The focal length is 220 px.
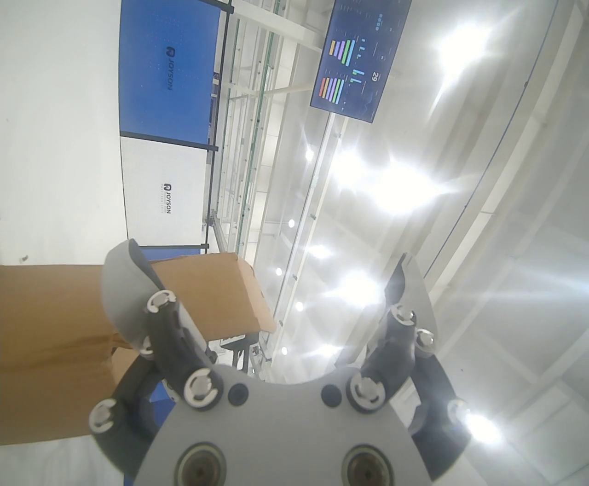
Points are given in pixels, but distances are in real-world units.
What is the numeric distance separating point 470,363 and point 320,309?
3.495m

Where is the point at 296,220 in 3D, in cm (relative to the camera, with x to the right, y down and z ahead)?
(24.2, -55.5, 544.6)

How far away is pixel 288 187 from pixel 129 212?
11.192 ft

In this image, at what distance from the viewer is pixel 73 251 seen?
10.30 inches

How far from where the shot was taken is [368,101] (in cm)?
290.2

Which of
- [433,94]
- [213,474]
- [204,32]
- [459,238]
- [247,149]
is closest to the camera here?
[213,474]

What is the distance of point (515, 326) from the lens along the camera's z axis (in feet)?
12.357

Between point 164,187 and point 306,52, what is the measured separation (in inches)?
125.48

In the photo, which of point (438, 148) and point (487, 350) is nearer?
point (438, 148)

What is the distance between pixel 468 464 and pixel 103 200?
7254mm

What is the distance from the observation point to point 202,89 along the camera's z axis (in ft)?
7.927

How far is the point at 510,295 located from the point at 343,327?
3.591 metres

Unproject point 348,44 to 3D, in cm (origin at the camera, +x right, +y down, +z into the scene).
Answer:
(80.1, -255.0, 270.2)

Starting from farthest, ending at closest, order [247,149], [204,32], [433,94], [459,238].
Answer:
[247,149] > [459,238] > [433,94] > [204,32]

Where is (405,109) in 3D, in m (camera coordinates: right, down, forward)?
(2.073, -2.327, 3.723)

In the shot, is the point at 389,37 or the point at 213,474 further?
the point at 389,37

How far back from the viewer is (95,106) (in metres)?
0.310

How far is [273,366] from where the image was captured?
700.2 cm

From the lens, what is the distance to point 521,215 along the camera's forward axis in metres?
3.472

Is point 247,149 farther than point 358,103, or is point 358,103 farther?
point 247,149

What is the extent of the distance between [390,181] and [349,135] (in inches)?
47.77

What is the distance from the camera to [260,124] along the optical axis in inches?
188.11

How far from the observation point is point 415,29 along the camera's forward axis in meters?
3.165
